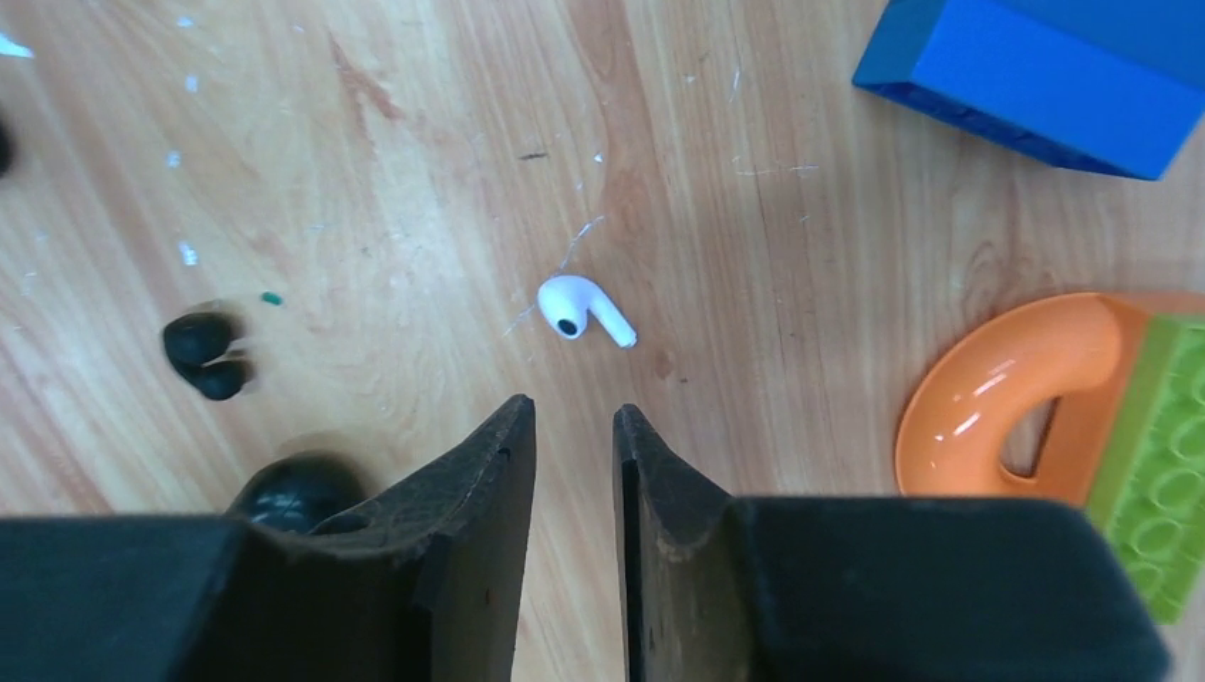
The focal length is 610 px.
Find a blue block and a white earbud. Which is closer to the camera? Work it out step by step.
Blue block: at (1065, 77), depth ≈ 12.7 cm
White earbud: at (570, 297), depth ≈ 17.0 cm
Comparison: 12.7 < 17.0
Closer to the camera: blue block
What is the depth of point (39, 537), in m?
0.033
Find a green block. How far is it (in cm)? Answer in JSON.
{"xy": [1144, 510], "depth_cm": 16.9}
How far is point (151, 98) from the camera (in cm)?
15.7
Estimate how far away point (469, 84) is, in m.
0.157
